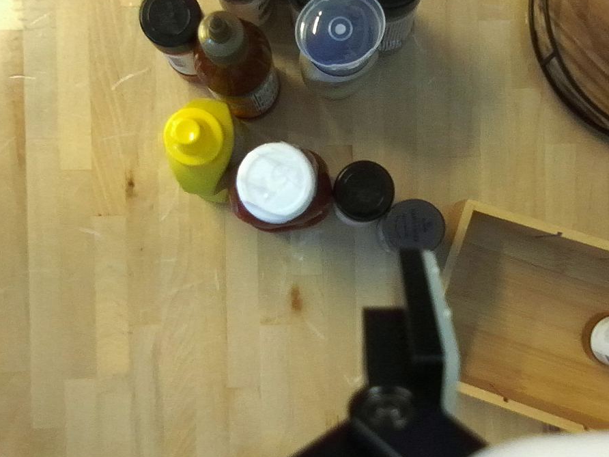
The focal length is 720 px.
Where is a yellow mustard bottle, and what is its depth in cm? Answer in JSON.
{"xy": [201, 125], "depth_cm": 47.6}
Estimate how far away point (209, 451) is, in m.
0.627
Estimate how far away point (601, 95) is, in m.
0.604
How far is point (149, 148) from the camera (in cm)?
62.2
